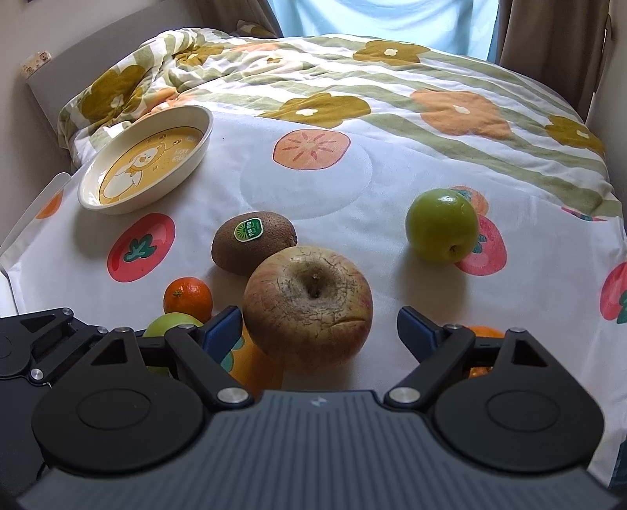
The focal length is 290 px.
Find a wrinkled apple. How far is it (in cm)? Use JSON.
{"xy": [308, 306], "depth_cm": 12.3}
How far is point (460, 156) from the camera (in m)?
0.550
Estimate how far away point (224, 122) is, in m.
0.365
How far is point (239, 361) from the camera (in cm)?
17.9
